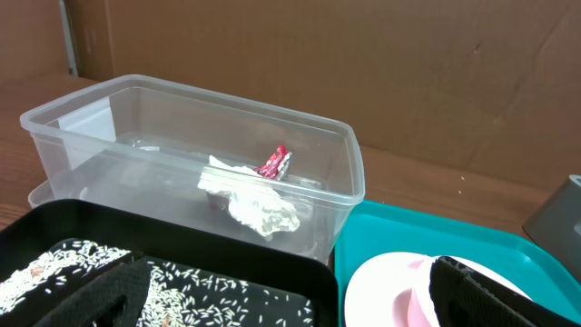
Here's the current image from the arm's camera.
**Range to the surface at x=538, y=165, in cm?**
59.3 cm

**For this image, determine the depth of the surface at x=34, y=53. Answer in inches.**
22.4 in

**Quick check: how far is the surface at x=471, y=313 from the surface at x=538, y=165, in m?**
0.691 m

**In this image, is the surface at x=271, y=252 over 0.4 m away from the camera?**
No

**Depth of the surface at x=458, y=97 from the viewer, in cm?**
55.0 cm

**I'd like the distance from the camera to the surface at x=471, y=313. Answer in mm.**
76 mm

